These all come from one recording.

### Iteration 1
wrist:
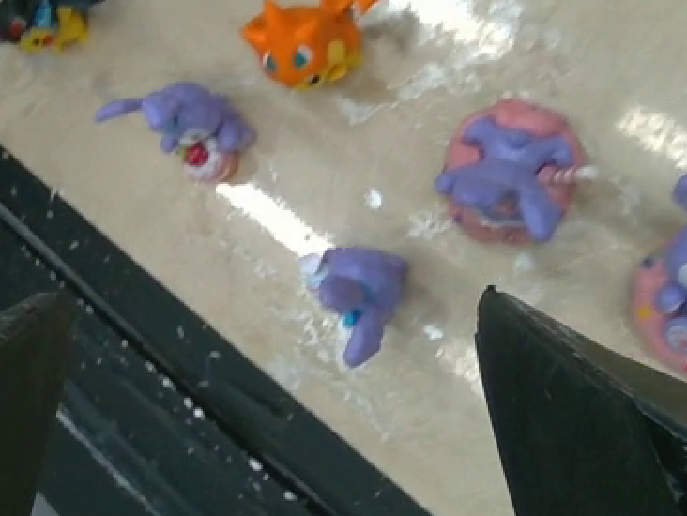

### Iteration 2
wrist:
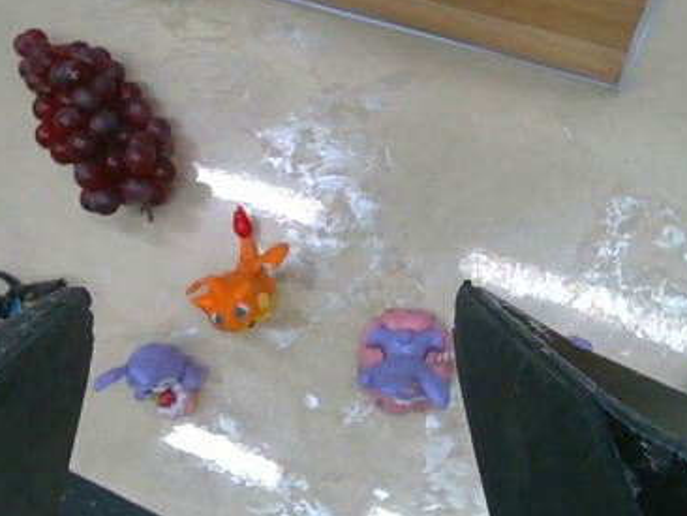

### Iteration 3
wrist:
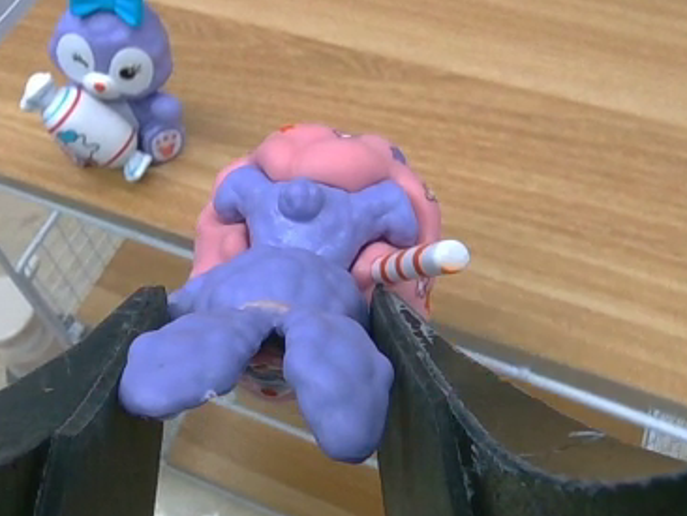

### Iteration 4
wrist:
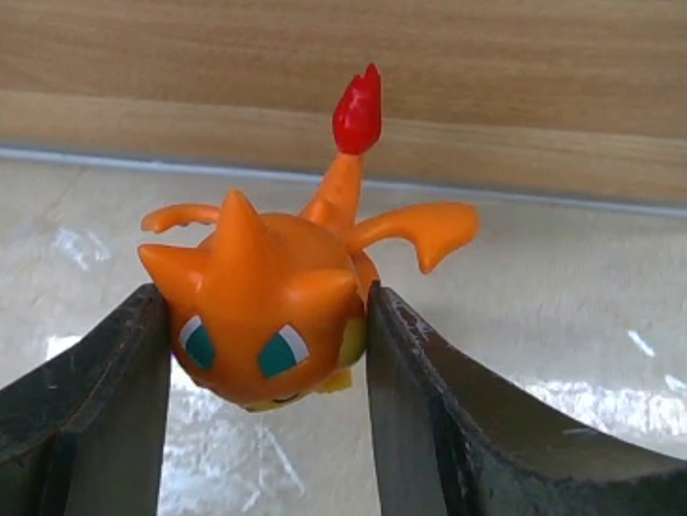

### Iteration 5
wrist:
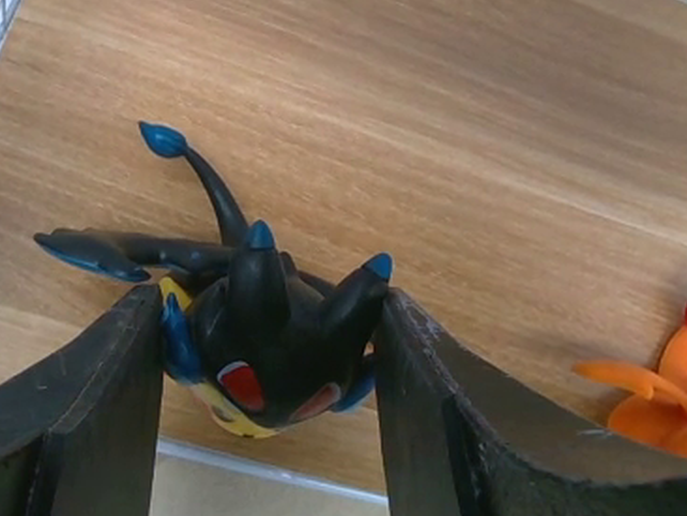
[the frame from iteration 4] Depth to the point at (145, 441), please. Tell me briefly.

That's 11.5 cm.

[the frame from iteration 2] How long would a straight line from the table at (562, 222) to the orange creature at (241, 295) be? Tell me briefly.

Roughly 20.4 cm in a straight line.

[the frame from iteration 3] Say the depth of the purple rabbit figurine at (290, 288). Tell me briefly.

Roughly 12.8 cm.

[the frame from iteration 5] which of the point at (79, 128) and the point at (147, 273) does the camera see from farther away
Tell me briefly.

I'd go with the point at (79, 128).

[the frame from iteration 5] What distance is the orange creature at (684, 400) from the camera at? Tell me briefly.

Maybe 19.5 cm.

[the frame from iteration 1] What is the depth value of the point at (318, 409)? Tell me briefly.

Depth: 38.3 cm.

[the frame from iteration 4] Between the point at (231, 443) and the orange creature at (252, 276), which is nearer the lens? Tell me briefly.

Closer: the orange creature at (252, 276)

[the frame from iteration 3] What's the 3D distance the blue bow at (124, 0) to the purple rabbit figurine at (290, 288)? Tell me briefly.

I get 11.5 cm.

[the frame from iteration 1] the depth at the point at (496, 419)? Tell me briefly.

Approximately 13.9 cm.

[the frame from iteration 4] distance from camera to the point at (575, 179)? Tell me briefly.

Roughly 23.3 cm from the viewpoint.

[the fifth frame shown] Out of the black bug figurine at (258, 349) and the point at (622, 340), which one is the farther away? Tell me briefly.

It would be the point at (622, 340).

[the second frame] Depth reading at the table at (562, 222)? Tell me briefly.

It's roughly 47.2 cm from the lens.

